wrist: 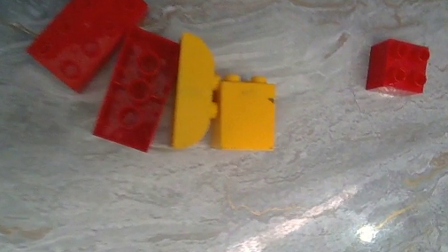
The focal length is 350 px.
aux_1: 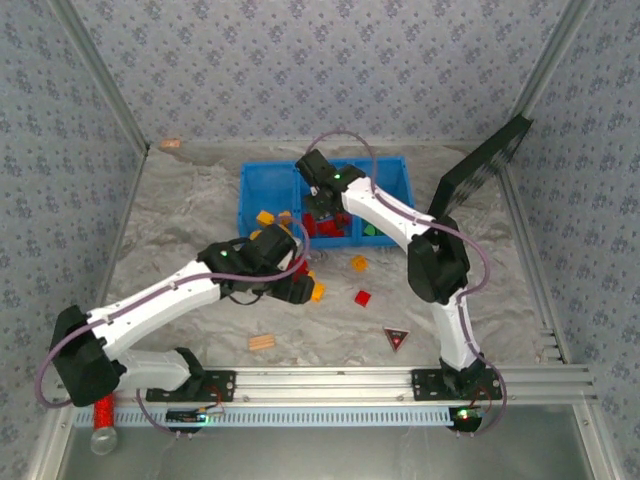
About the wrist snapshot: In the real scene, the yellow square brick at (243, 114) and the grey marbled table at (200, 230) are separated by 0.082 metres, point to point.
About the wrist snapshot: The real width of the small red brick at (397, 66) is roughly 0.037 metres.
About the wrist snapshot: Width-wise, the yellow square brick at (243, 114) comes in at 0.033 metres.
